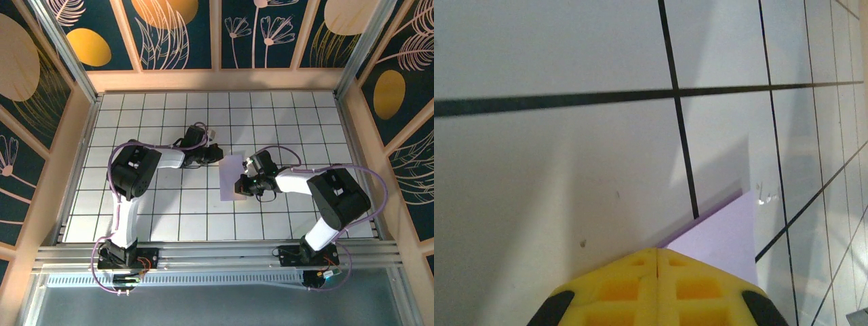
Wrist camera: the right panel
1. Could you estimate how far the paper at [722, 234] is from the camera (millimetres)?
Somewhere near 134 millimetres.
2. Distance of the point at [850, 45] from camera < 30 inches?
yes
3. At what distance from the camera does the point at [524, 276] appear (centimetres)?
Approximately 7.0 centimetres.
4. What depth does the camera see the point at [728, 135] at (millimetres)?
141 millimetres or so.
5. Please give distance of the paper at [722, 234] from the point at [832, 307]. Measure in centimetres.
Roughly 23.5 centimetres.
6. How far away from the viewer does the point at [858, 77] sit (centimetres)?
The depth is 41.4 centimetres.
